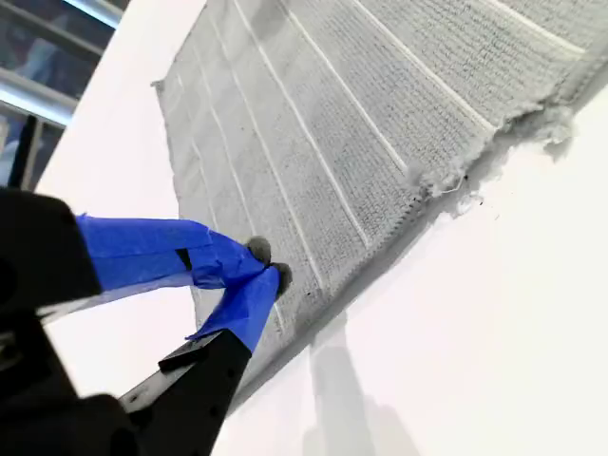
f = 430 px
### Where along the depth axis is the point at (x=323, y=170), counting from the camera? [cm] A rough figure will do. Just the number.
17

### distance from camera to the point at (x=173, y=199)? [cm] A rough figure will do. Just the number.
27

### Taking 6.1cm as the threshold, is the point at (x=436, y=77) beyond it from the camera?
Yes.

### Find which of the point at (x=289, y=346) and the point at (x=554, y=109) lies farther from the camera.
point at (x=289, y=346)

